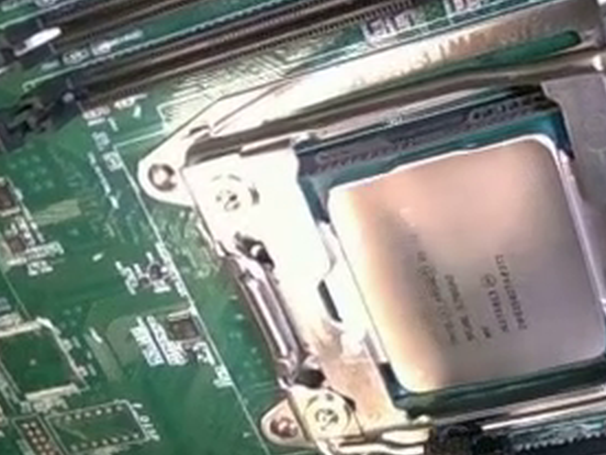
Query: Give the depth of the cpu near x=475, y=284 relative to the camera. [cm]
Result: 14.1 centimeters
Query: Estimate depth: the green motherboard near x=25, y=236. [cm]
Result: 16.7 centimeters
Query: Which lies at the greater depth: the surface at x=88, y=102 or the surface at x=240, y=447?
Result: the surface at x=240, y=447
Query: Not the pixel distance, the real one: how far is the cpu near x=475, y=284 from the green motherboard near x=25, y=236 (cm)?
Result: 8.4 centimeters
Query: Of the surface at x=312, y=229 and the surface at x=167, y=429, which has the smaller depth?
Result: the surface at x=312, y=229
Query: i need the depth for the surface at x=361, y=354
[cm]
Result: 15.3 centimeters
Query: Find the distance between the surface at x=486, y=205 and the camera. [cm]
Result: 13.5 centimeters
Query: How far is the surface at x=249, y=451 from me, looking through this camera (cm)?
Result: 18.1 centimeters
